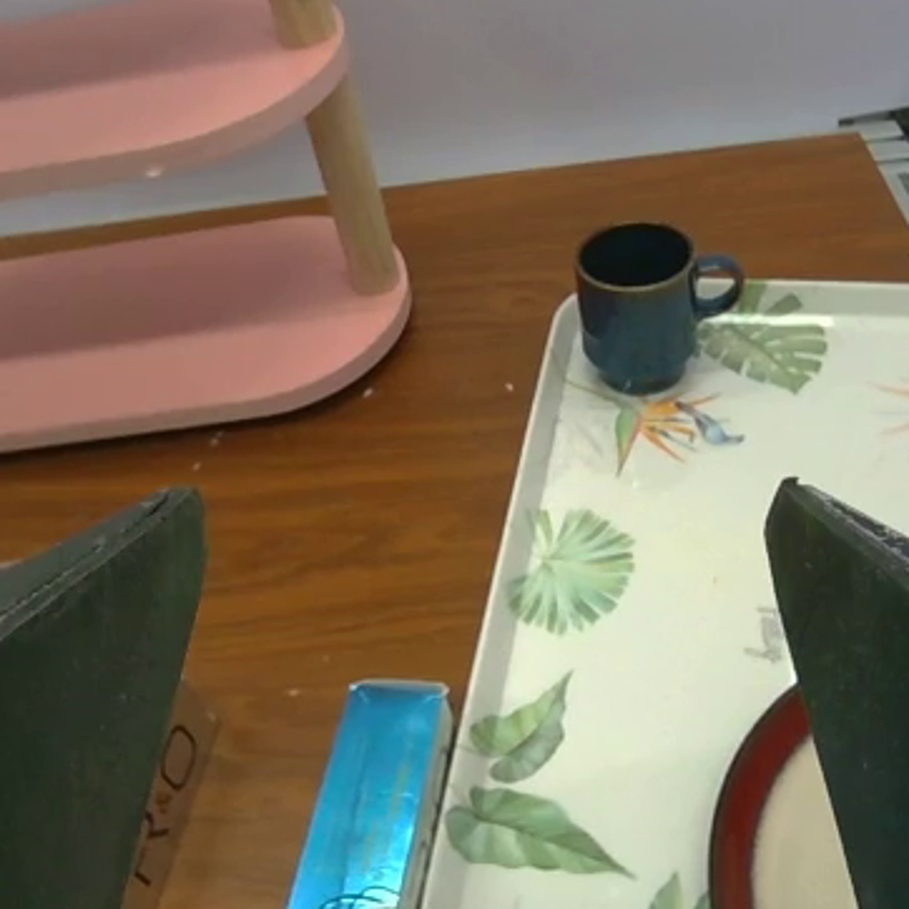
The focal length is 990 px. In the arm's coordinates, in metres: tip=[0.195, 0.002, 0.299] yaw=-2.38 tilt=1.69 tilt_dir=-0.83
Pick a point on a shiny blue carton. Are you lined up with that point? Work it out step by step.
Shiny blue carton: at (357, 885)
Where the gripper would land if lowered straight down: below the image
Offset right in the image ~ -0.083 m
Offset up in the image ~ 0.035 m
Image right, in the arm's axes = (cos(yaw), sin(yaw)) = (cos(-2.38), sin(-2.38)) = (-0.724, -0.690)
Image up, in the arm's axes = (-sin(yaw), cos(yaw)) = (0.690, -0.724)
Move = offset right * image right + offset up * image up = -0.083 * (-0.724, -0.690) + 0.035 * (0.690, -0.724) = (0.084, 0.032) m
Goal = tip + move = (0.195, 0.002) + (0.084, 0.032) = (0.279, 0.034) m
Distance to move = sqrt(0.084**2 + 0.032**2) = 0.090 m
Lined up (within 0.02 m)? 0.090 >= 0.02, so no
